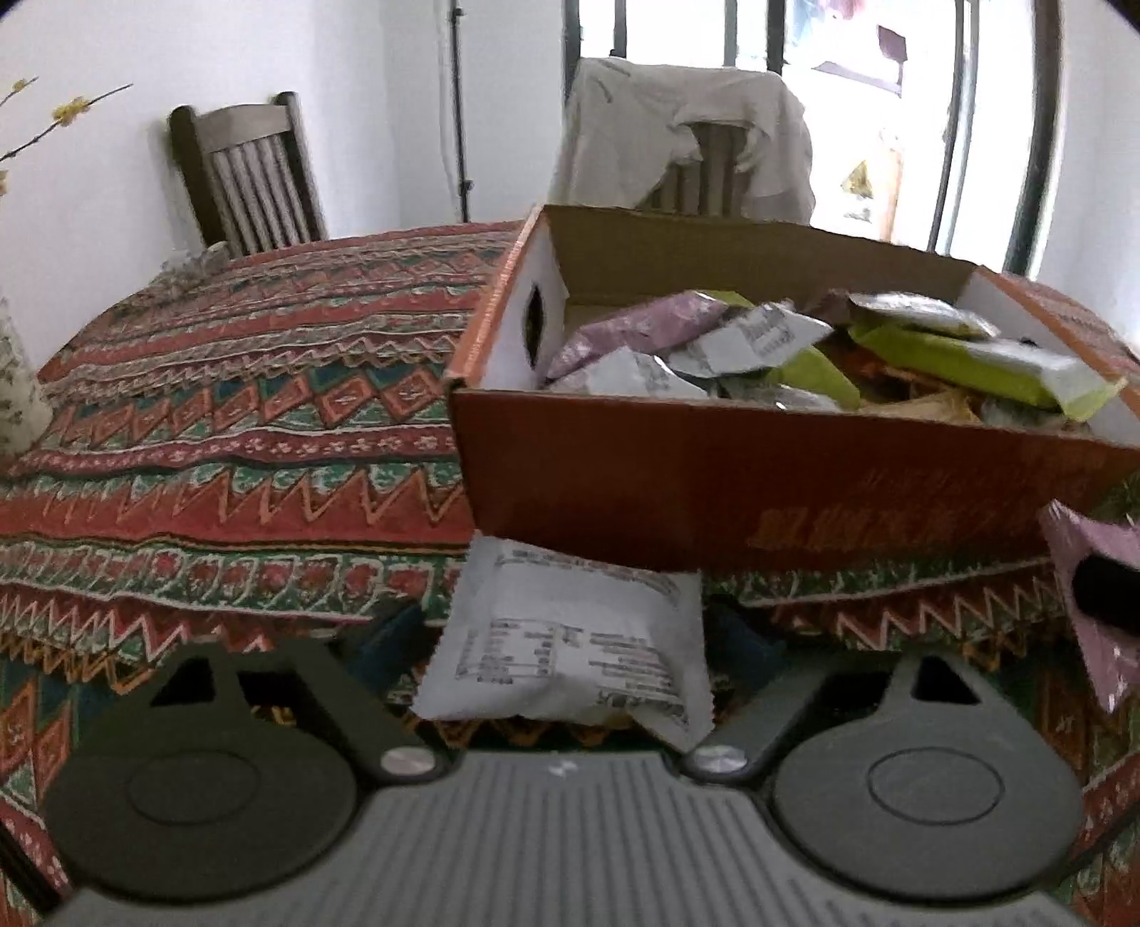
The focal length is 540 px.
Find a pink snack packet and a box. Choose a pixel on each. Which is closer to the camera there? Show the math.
Pink snack packet: pixel (655, 326), depth ~ 21.3 cm
Box: pixel (659, 484), depth ~ 14.6 cm
Compare the depths: 14.6 < 21.3
Answer: box
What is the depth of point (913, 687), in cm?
6.7
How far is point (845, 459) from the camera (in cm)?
13.6
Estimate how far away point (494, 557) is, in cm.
15.0
